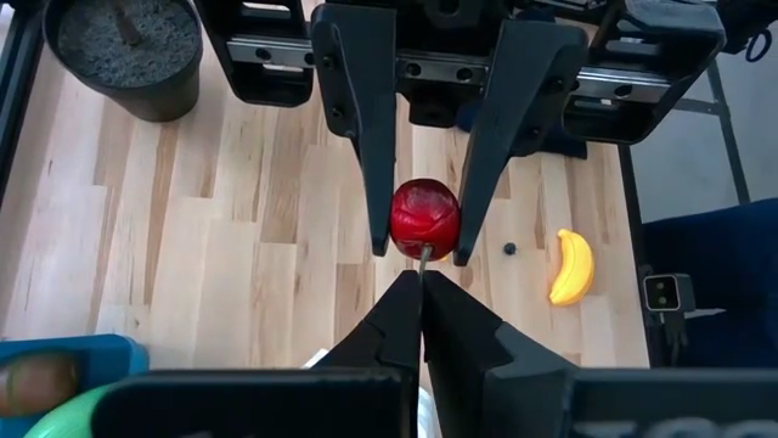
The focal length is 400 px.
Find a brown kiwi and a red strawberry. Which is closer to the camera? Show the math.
Brown kiwi: pixel (30, 383), depth ≈ 30.6 cm
Red strawberry: pixel (424, 217), depth ≈ 10.8 cm
Depths: 10.8 < 30.6
Answer: red strawberry
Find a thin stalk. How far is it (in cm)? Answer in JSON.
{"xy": [426, 253], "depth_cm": 11.1}
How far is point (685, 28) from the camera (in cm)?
12.5
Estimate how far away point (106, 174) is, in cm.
39.9
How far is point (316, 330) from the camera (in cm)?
41.3
